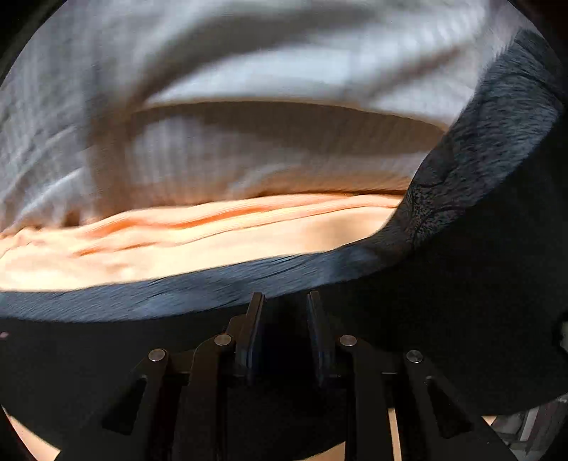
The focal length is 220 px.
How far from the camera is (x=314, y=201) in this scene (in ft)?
0.742

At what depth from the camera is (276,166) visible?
0.192 metres

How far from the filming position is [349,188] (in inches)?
9.01

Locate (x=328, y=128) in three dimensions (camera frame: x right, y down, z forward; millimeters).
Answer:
(36, -93, 162)

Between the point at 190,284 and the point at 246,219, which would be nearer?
the point at 190,284

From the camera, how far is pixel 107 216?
0.582 feet

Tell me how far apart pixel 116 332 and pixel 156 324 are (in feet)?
0.125

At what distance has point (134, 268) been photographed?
0.175 metres

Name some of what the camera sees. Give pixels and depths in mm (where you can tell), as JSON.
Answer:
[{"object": "peach sheet", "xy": [178, 241], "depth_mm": 189}, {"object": "white striped duvet", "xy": [249, 53], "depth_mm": 97}, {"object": "black fleece pants", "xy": [479, 177]}]

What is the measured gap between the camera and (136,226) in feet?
0.604

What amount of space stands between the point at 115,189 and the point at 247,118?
15.0cm

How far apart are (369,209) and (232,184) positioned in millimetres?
150

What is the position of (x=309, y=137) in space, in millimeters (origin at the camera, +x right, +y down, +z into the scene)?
(20, -87, 169)

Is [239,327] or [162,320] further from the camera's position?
[162,320]

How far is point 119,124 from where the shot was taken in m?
0.118

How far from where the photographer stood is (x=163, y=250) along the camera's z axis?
18.5 cm

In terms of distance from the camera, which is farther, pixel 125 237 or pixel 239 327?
pixel 125 237

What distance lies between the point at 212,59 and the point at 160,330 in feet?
0.575
